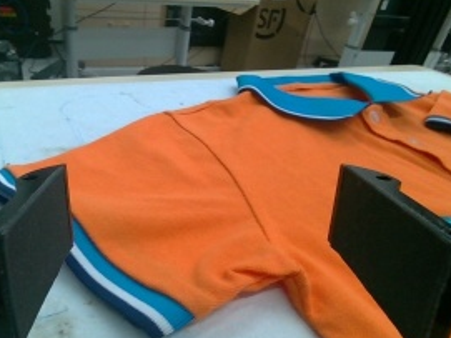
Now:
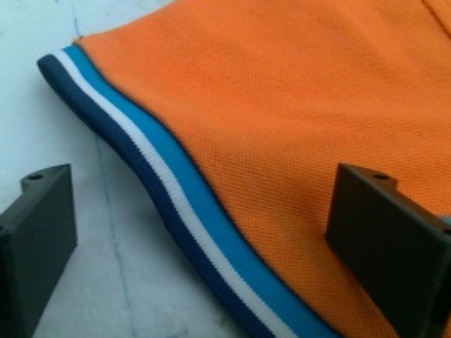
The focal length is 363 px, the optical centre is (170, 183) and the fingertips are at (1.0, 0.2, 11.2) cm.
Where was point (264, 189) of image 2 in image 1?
[115, 230]
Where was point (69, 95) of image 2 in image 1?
out of view
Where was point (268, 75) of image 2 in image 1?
[122, 184]
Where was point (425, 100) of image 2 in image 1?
[209, 192]
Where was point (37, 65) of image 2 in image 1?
out of view
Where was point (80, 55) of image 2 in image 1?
[7, 173]
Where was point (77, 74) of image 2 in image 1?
[5, 181]
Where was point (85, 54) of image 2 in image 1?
[10, 173]
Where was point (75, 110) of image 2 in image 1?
[2, 201]
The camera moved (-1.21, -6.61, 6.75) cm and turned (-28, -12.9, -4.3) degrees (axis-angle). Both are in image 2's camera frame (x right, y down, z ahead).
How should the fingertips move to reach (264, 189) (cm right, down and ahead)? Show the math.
Match in image 1: (115, 230)
Lens distortion: small
Without the rotation = (115, 230) rotated by (28, 12.9, 4.3) degrees = (202, 45)
Parallax in y = 45 - 189 = -144 px
Pixels from centre = 45 - 183 = -138 px
Depth = (focal length * move down - pixels from centre * move ahead) / parallax = (363 * (-6.61) - (-138) * 6.75) / (-144) = (-2399.43 - (-931.5)) / (-144) = -1467.93 / (-144) = 10.2 cm
Right of the camera = (x - centre x) * depth / focal length = (264 - 170) * 10.2 / 363 = 2.6 cm
Down from the camera = (y - centre y) * depth / focal length = (189 - 183) * 10.2 / 363 = 0.2 cm
From the fingertips = (right, down, depth) - fingertips = (2.6, 0.2, 10.2) - (1.0, 0.2, 11.2) = (1.6, 0.0, -1.0) cm
Between the fingers? yes
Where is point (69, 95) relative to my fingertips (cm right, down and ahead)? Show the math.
Match in image 1: out of view, so can't triangulate
Depth by eye ≈ 11.8 cm
Right of the camera = (x - centre x) * depth / focal length = (69 - 170) * 11.8 / 363 = -3.3 cm
Down from the camera = (y - centre y) * depth / focal length = (95 - 183) * 11.8 / 363 = -2.9 cm
From the fingertips = (right, down, depth) - fingertips = (-3.3, -2.9, 11.8) - (1.0, 0.2, 11.2) = (-4.3, -3.1, 0.6) cm
Between the fingers? no
